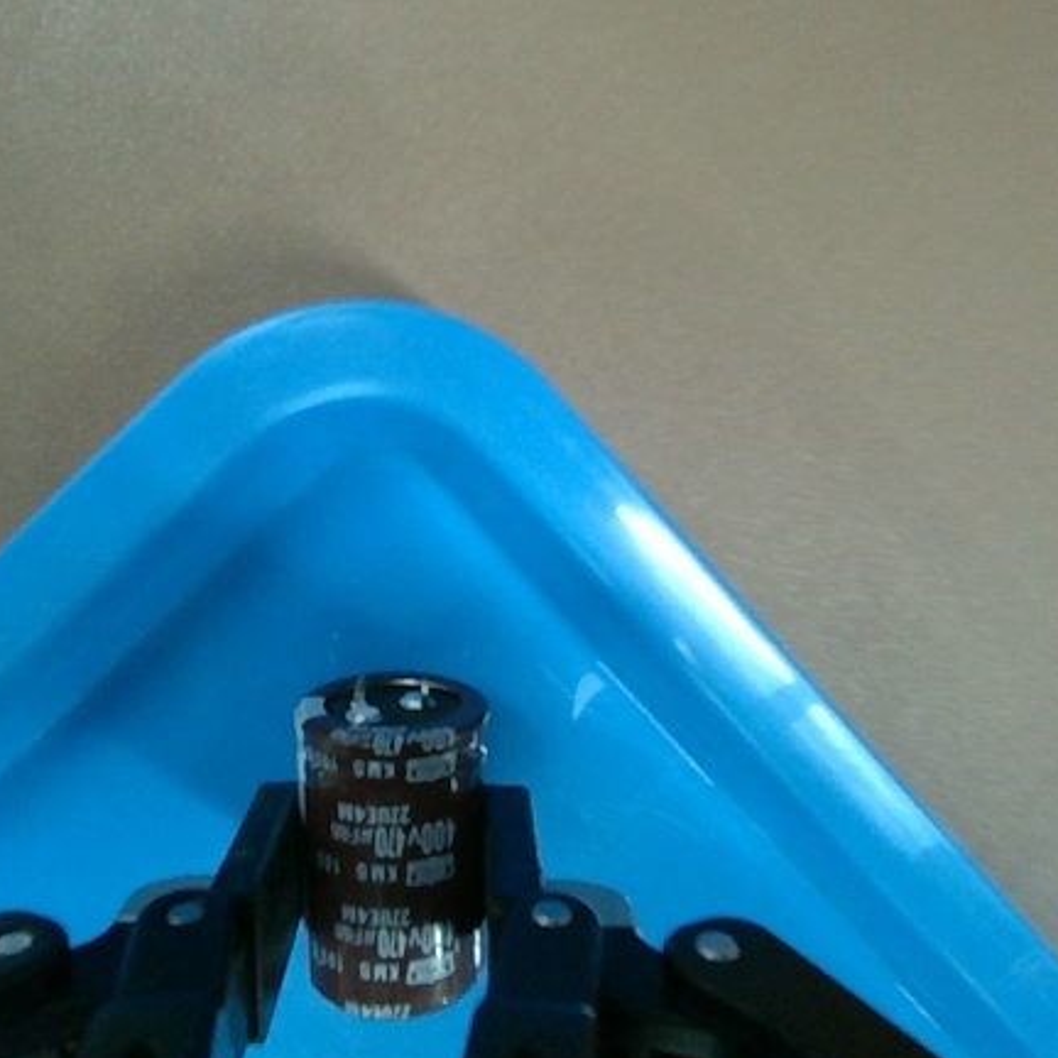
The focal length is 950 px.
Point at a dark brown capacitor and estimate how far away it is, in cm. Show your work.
Position in the image: (390, 836)
Endpoints: (391, 674), (391, 1017)
Size in pixels = 1017 - 674 = 343 px
Real size ≈ 5.2 cm
Distance = focal length × real size / size in pixels = 950 × 5.2 / 343 = 14.4 cm
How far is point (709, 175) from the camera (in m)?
0.16
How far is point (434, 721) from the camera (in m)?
0.14
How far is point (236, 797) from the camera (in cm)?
17.3
